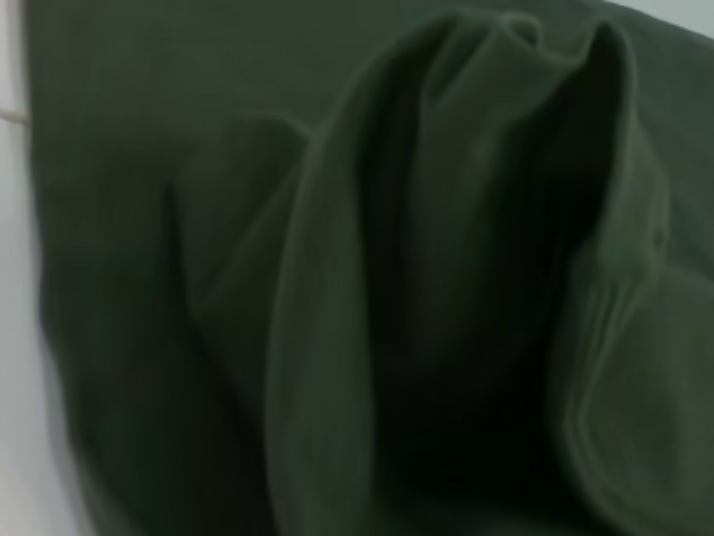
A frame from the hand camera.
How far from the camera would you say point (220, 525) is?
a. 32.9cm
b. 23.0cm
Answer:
b
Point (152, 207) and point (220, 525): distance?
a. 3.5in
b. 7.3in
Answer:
a
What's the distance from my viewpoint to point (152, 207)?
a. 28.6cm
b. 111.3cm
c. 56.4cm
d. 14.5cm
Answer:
a
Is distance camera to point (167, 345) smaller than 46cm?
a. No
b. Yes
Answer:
b
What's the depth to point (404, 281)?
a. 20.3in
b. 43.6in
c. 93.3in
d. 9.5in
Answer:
d
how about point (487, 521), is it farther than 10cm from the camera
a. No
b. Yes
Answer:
b
